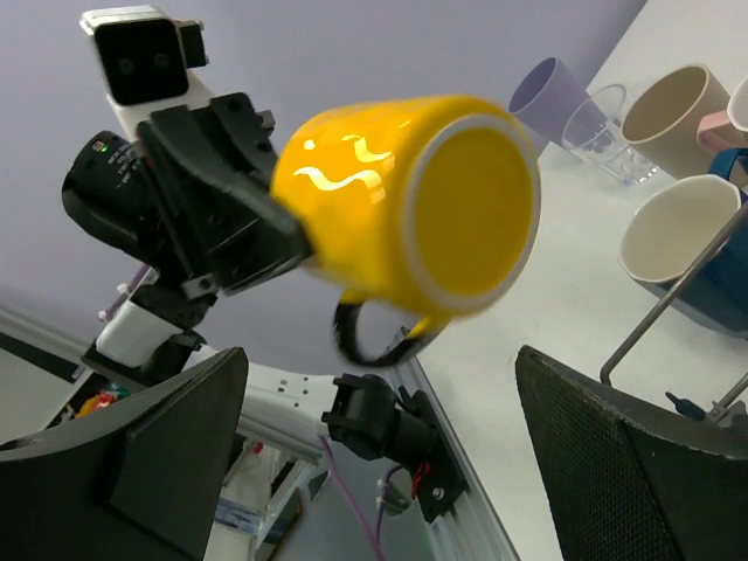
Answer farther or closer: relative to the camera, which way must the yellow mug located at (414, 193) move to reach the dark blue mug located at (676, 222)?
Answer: farther
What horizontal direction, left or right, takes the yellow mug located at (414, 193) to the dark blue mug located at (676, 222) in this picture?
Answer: right
